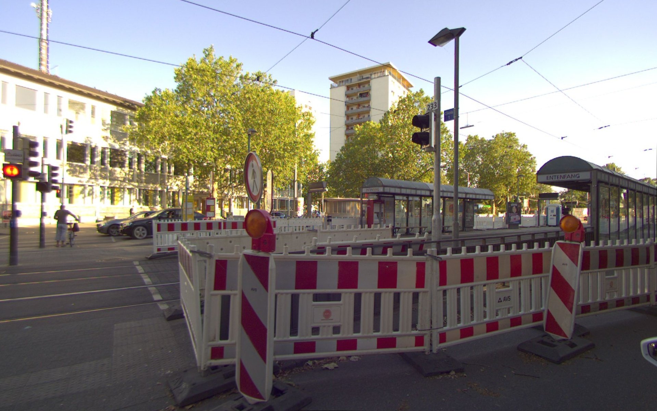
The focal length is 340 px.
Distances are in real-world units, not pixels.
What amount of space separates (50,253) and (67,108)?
93.6 ft

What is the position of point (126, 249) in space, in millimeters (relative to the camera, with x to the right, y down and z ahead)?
(-7467, 1465, 12326)

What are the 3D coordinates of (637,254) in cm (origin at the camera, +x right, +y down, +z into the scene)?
(465, 68, 511)

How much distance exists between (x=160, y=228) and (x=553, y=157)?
12.8 metres

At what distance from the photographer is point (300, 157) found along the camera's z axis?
42.9 m

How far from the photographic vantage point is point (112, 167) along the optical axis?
3429 cm

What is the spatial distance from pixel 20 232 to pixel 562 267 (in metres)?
26.8

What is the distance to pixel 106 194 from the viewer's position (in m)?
34.3

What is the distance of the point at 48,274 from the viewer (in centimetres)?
764

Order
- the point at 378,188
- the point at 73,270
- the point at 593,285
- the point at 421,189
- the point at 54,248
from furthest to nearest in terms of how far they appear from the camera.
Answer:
the point at 421,189 → the point at 378,188 → the point at 54,248 → the point at 73,270 → the point at 593,285

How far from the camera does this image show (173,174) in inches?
1605

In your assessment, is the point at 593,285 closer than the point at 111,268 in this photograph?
Yes

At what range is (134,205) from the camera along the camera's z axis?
36694mm

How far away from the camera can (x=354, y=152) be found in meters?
56.5

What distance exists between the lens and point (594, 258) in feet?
15.3

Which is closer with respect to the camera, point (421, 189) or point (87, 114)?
point (421, 189)

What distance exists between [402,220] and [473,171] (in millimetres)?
61240

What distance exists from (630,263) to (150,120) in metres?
29.8

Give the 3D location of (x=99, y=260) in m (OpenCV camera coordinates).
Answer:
(-6.64, 1.46, 9.67)

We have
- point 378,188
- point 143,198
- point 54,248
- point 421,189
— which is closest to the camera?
point 54,248

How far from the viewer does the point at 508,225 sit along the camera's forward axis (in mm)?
29147

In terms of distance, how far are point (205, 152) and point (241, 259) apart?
89.9ft

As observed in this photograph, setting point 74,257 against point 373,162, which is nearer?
point 74,257
